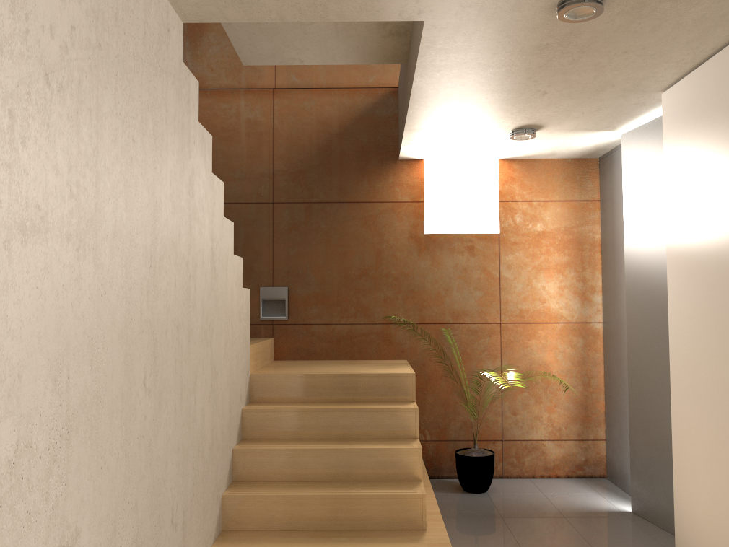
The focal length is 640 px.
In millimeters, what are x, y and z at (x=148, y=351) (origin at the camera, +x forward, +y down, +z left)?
(2221, 269, 749)

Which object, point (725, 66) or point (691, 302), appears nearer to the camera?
point (725, 66)

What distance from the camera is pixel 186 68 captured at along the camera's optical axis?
2703mm

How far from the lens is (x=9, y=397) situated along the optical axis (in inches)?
53.9

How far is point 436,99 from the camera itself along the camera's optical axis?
366cm

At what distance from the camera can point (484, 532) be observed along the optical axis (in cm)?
381

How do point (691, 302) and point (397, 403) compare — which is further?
point (397, 403)

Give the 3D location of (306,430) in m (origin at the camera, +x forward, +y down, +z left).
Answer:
(3.80, 0.93, 0.34)

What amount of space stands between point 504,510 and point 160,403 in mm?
2743

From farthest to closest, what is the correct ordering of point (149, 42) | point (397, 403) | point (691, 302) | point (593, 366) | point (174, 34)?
point (593, 366), point (397, 403), point (691, 302), point (174, 34), point (149, 42)

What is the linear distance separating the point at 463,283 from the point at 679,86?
7.30ft

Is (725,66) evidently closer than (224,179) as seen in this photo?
Yes

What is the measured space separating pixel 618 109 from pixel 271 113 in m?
2.65

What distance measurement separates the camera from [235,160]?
5.15 metres

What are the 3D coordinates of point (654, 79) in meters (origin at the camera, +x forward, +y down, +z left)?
(3.34, -1.01, -1.52)

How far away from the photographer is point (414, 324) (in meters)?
4.62

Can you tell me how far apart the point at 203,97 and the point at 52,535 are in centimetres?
421

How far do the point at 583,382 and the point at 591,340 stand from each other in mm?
335

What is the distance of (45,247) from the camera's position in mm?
1522

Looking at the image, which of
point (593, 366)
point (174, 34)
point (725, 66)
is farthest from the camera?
point (593, 366)

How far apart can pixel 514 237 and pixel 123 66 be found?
3671 millimetres

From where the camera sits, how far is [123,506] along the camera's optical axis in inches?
78.3

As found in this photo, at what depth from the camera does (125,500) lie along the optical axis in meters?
2.01
